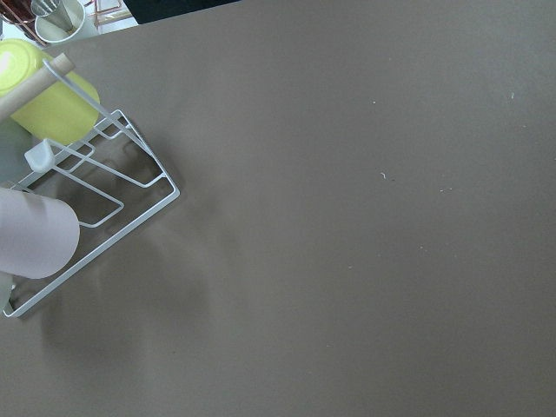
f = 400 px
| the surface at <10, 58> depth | 32.8 centimeters |
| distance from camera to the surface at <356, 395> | 38.3 centimeters |
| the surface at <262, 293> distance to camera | 41.8 centimeters |
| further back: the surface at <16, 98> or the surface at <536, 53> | the surface at <536, 53> |
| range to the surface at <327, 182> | 43.8 centimeters |
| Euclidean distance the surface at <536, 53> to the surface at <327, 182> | 27.4 centimeters |
